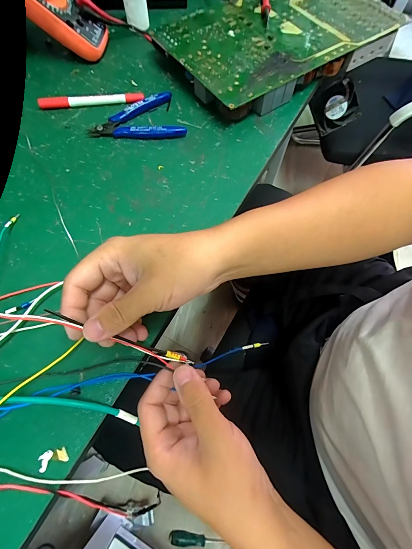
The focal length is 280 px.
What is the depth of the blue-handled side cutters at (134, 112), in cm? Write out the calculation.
Opposite edges: (91, 136), (185, 127)
True size across the view ≈ 12.4 cm
Size in pixels = √((185 - 91)² + (136 - 127)²) = 94 px
Depth = focal length × true size / size in pixels = 280 × 12.4 / 94 = 36.9 cm
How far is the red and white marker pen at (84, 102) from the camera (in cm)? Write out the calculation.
Opposite edges: (37, 104), (144, 98)
True size across the view ≈ 14.2 cm
Size in pixels = √((144 - 37)² + (104 - 98)²) = 107 px
Depth = focal length × true size / size in pixels = 280 × 14.2 / 107 = 37.2 cm
